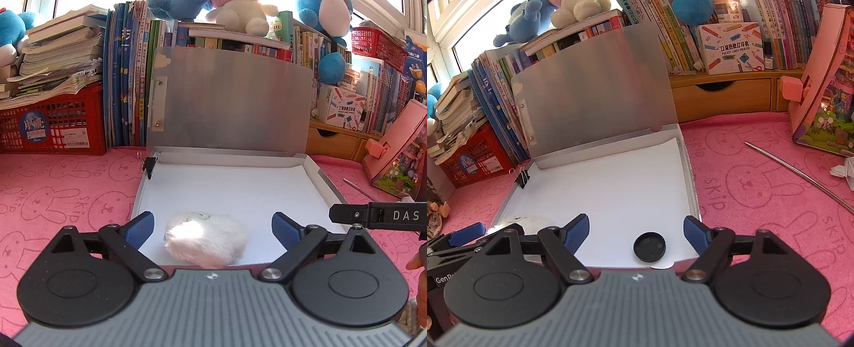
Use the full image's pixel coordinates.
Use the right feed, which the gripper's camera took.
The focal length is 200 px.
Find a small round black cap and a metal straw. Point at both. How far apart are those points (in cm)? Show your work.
Small round black cap: at (649, 248), depth ≈ 19.1 cm
Metal straw: at (800, 173), depth ≈ 20.3 cm
Offset across the image ≈ 22.1 cm
Depth offset = 20.3 − 19.1 = 1.2 cm
Total distance = √(offset across the image² + depth offset²) = √(22.1² + 1.2²) = 22.1 cm
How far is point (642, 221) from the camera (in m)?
0.226
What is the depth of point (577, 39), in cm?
31.4
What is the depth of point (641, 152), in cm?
32.8
